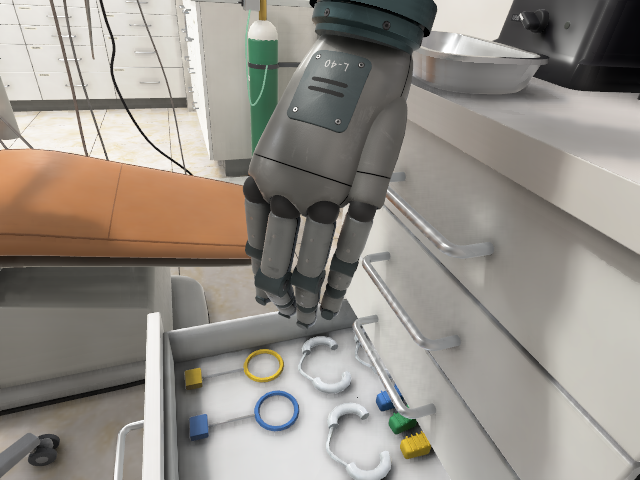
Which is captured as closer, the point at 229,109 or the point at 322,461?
the point at 322,461

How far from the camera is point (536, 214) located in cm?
26.7

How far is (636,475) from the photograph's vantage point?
23.7cm

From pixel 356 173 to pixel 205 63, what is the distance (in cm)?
198.6

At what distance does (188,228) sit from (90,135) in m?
2.23

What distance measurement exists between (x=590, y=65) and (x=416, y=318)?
0.29 m

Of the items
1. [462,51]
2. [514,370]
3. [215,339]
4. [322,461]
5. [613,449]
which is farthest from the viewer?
[215,339]

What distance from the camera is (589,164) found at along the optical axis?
207 millimetres

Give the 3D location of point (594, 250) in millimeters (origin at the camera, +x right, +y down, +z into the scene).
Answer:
(159, 6, 231)

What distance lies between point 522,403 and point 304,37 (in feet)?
6.75

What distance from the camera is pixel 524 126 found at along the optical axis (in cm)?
25.6

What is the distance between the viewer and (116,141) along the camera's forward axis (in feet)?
8.59

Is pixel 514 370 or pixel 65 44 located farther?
pixel 65 44

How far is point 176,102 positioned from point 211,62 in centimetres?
159.1

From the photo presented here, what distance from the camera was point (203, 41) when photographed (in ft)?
6.13

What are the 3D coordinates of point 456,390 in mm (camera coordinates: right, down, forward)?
(132, 145, 385)

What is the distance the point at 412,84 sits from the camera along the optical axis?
0.35 meters

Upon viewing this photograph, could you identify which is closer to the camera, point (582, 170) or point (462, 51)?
point (582, 170)

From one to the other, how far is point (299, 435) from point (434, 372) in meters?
0.23

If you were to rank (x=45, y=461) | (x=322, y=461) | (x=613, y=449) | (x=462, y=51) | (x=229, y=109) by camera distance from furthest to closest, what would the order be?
1. (x=229, y=109)
2. (x=45, y=461)
3. (x=322, y=461)
4. (x=462, y=51)
5. (x=613, y=449)

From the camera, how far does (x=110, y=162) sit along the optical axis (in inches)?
44.53

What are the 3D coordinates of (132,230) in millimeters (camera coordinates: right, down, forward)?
(-411, -21, 873)

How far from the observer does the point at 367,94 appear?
19.7cm
